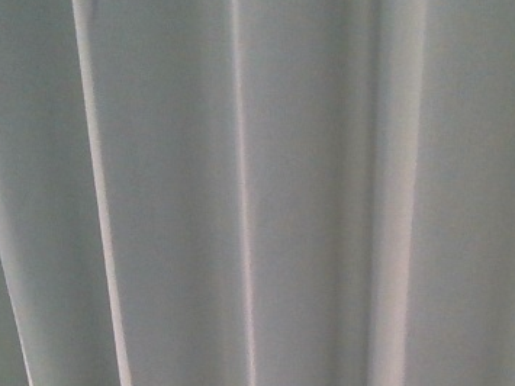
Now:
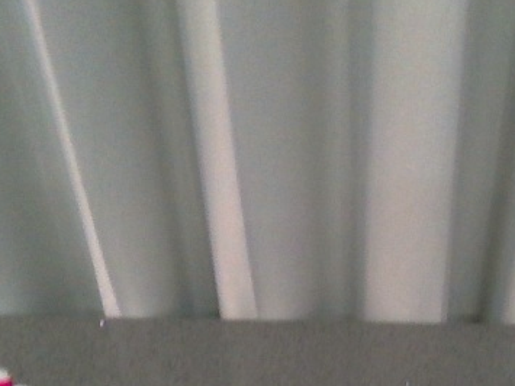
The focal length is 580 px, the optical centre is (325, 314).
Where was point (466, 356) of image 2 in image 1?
out of view
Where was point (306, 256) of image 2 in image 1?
out of view
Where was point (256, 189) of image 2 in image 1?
out of view
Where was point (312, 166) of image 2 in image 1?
out of view
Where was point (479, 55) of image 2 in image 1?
out of view
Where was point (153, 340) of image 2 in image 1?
out of view
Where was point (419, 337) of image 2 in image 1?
out of view
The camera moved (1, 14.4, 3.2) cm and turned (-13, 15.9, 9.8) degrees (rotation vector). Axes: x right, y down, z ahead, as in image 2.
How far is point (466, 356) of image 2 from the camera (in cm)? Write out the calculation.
Match in image 1: out of view, so can't triangulate
Depth by eye: about 58.9 cm
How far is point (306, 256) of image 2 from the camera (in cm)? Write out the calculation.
Match in image 1: out of view, so can't triangulate
Depth by eye: about 62.3 cm
